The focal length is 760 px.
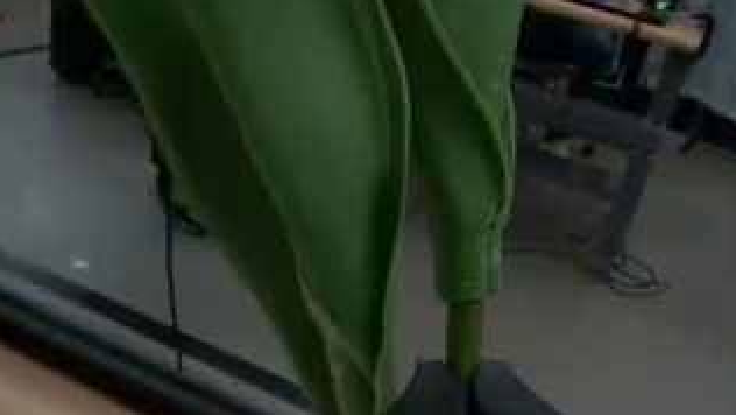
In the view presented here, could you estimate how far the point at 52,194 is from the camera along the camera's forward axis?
2.311 m

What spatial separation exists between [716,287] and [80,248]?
6.927ft

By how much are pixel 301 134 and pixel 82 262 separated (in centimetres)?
204.5

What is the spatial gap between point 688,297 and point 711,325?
0.528ft

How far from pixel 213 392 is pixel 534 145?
2.698m

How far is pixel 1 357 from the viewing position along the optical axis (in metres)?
0.370

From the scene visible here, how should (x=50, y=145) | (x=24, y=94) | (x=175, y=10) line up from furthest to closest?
(x=24, y=94) → (x=50, y=145) → (x=175, y=10)

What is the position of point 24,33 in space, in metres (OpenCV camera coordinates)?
(-1.609, -0.806, 3.652)

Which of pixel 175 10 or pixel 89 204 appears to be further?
pixel 89 204

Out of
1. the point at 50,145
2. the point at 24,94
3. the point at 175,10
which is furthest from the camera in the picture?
the point at 24,94

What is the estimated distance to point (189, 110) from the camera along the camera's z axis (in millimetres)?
106

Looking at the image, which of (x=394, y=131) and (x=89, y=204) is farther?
(x=89, y=204)

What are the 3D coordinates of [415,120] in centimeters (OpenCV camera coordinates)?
(0.6, -1.2, 10.3)

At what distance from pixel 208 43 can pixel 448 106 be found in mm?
32

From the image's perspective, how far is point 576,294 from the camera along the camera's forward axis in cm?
236.9

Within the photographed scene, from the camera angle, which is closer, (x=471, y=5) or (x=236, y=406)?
(x=471, y=5)

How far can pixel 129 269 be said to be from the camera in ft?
6.620

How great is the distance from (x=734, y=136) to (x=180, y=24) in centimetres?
453.2

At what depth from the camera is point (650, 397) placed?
76.16 inches

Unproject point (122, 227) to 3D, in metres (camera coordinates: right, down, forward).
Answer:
(-0.708, 0.061, 2.204)

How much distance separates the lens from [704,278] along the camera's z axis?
8.804 feet

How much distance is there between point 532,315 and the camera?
86.83 inches

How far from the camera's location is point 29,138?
2.633m
